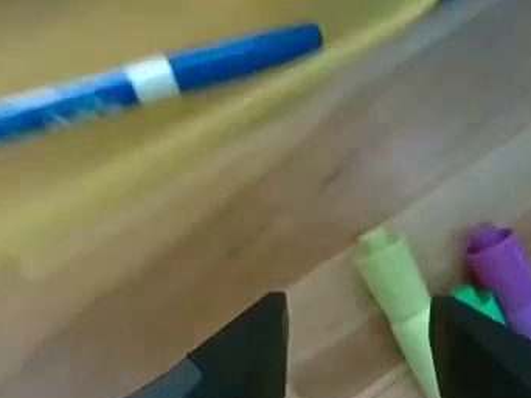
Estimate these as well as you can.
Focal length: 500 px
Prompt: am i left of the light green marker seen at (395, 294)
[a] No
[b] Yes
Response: [b]

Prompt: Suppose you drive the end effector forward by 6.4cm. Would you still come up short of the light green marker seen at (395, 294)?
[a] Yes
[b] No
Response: [b]

